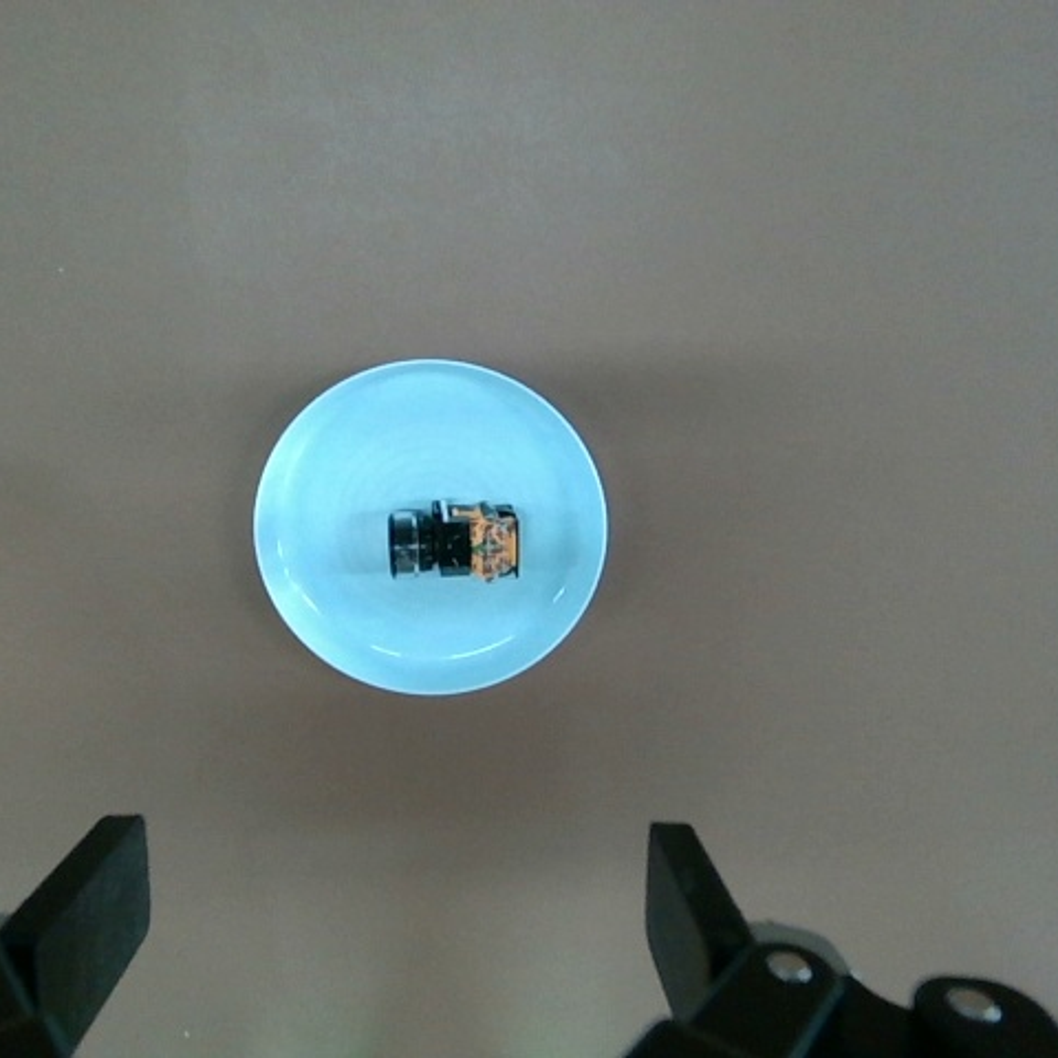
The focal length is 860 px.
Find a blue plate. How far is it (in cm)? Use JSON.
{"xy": [415, 430], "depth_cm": 44.7}
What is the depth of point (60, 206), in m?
0.41
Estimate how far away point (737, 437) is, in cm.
45.2
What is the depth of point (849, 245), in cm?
42.2
